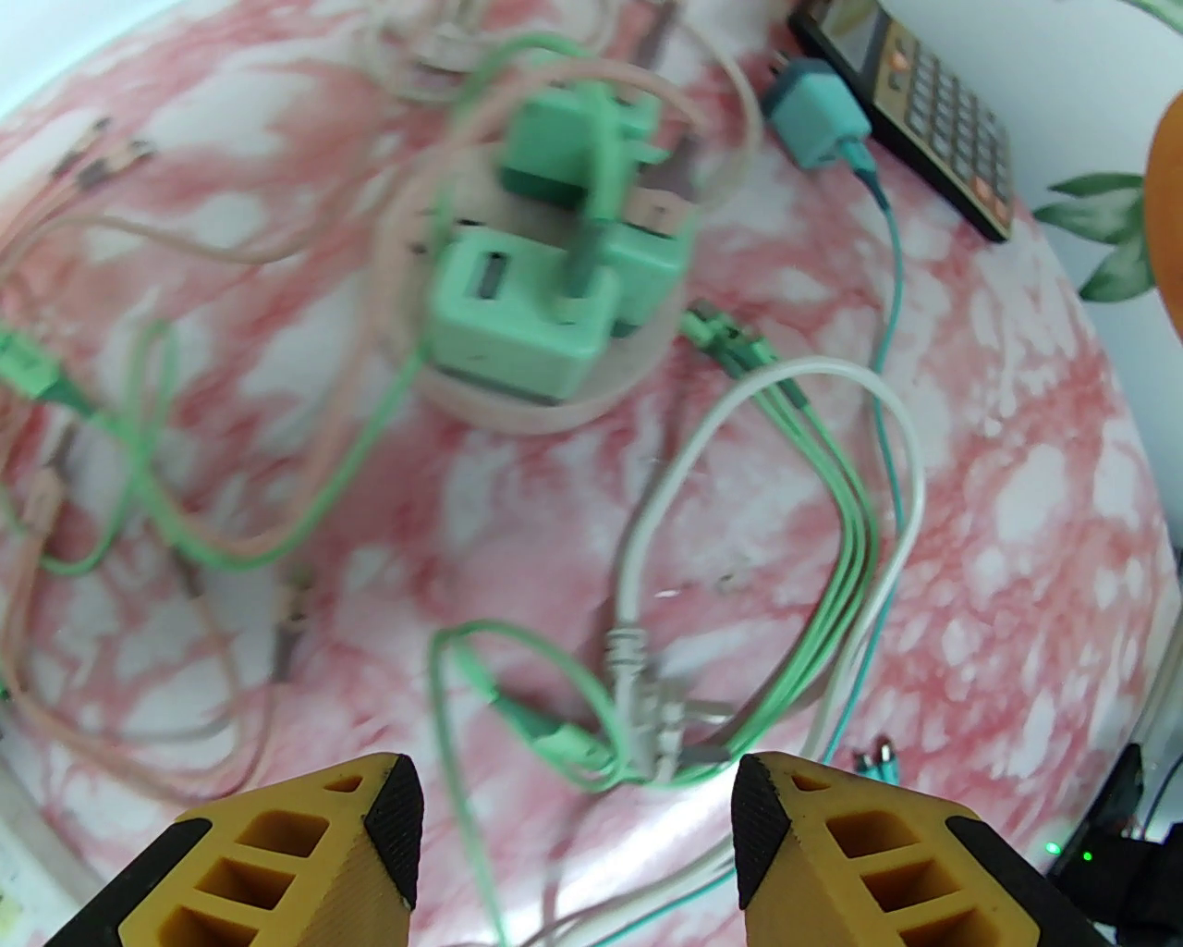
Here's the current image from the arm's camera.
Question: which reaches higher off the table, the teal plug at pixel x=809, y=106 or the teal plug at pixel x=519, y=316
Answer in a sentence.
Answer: The teal plug at pixel x=519, y=316 is taller.

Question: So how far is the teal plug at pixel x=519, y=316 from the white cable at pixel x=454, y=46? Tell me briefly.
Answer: Somewhere around 19.5 cm.

